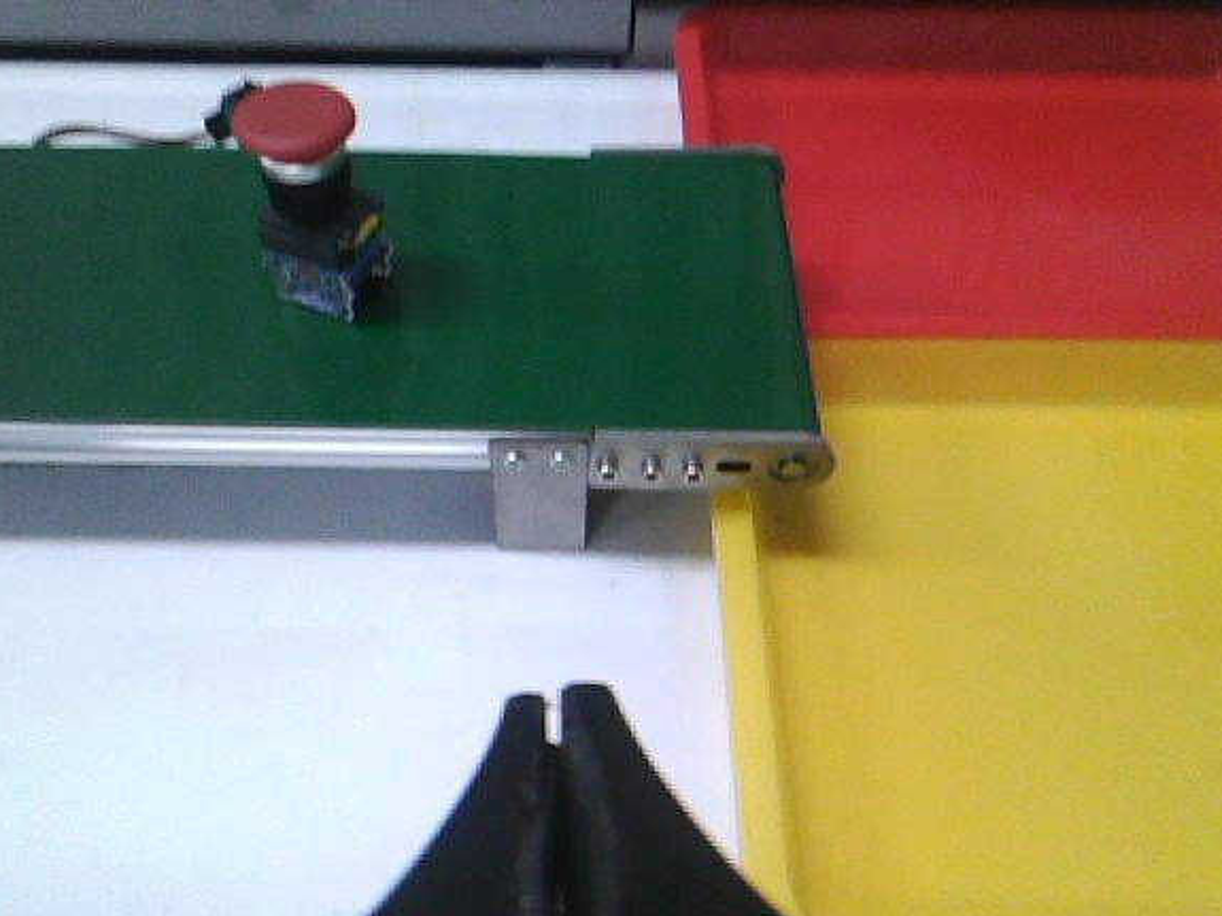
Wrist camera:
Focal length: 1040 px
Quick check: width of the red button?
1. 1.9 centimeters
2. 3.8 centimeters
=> 2. 3.8 centimeters
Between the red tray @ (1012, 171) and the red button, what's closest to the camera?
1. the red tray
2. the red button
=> 2. the red button
